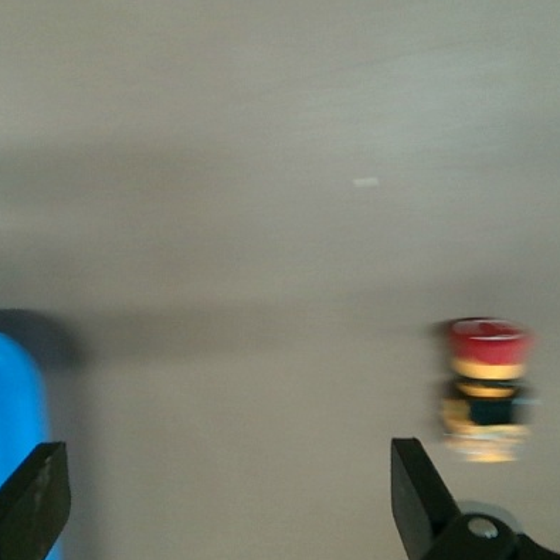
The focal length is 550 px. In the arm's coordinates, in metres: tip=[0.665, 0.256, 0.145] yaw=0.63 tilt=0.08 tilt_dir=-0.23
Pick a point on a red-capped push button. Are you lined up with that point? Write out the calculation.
Red-capped push button: at (486, 383)
Spot straight below the gripper: (230, 309)
Offset right in the image ≈ 0.142 m
Offset up in the image ≈ -0.040 m
Image right, in the arm's axes = (cos(yaw), sin(yaw)) = (cos(0.63), sin(0.63)) = (0.808, 0.589)
Image up, in the arm's axes = (-sin(yaw), cos(yaw)) = (-0.589, 0.808)
Move = offset right × image right + offset up × image up = 0.142 × (0.808, 0.589) + (-0.040) × (-0.589, 0.808) = (0.138, 0.051) m
Goal = tip + move = (0.665, 0.256) + (0.138, 0.051) = (0.803, 0.307) m
Length of the move = √(0.138² + 0.051²) = 0.147 m
Lined up (within 0.02 m)? 0.147 ≥ 0.02, so no
